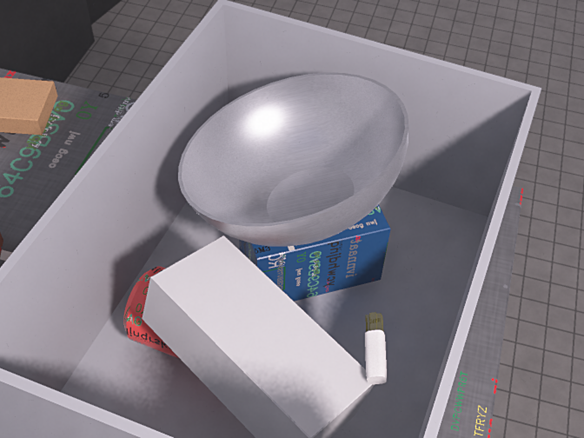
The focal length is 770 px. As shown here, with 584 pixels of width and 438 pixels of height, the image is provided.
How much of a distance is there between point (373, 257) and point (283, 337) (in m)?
0.172

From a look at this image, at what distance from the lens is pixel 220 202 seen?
2.146 feet

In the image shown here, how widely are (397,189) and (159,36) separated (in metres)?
1.574

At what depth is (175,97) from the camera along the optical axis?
2.207ft

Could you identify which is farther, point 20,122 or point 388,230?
point 20,122

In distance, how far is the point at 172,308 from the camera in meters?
0.547

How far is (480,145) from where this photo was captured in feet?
2.327

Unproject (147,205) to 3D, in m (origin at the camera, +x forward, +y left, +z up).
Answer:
(0.689, 0.128, 0.012)

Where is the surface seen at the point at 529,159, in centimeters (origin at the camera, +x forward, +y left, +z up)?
(194.0, -60.3, 15.1)

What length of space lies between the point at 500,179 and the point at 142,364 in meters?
0.369

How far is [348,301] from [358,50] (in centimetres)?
22.6

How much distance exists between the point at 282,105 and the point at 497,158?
0.206m

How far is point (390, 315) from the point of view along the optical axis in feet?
2.283

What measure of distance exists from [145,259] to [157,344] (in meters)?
0.115

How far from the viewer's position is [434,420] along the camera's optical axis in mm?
454

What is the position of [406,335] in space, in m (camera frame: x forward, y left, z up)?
(0.683, -0.102, -0.104)

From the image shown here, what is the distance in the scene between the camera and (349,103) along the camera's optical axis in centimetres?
67.8

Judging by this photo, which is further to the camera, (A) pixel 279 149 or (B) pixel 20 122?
(B) pixel 20 122

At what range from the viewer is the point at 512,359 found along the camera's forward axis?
5.164ft

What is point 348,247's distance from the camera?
0.663 meters
